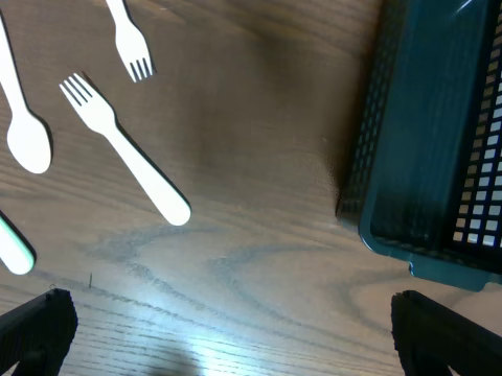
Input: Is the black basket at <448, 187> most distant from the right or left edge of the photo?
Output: left
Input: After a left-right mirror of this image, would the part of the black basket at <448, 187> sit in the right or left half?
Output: left
